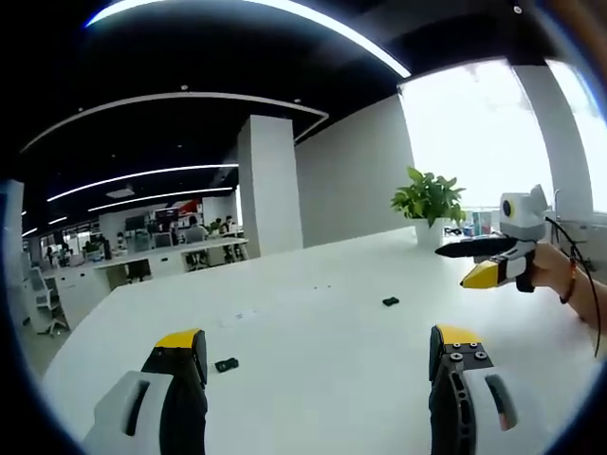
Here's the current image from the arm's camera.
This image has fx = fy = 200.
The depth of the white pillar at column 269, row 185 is 2.79 m.
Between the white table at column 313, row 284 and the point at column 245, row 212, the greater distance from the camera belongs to the point at column 245, row 212.
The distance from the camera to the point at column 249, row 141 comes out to 2.65 m.
